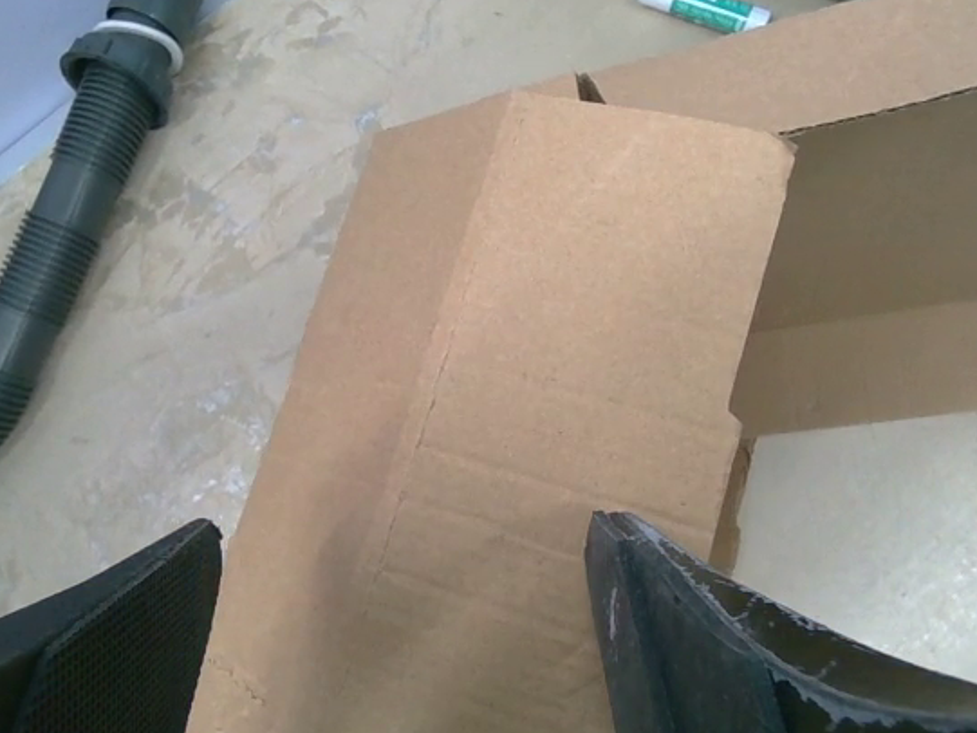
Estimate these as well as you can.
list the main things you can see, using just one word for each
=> box, hose, tube, gripper
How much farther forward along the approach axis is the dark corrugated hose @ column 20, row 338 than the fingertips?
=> Estimated 25.6 cm.
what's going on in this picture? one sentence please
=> a gripper is held over an open cardboard box with its flap folded out, on a shiny beige surface with a dark ridged hose off to the left and a green and white tube at the top.
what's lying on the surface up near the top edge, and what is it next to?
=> a green and white tube is lying next to the cardboard box.
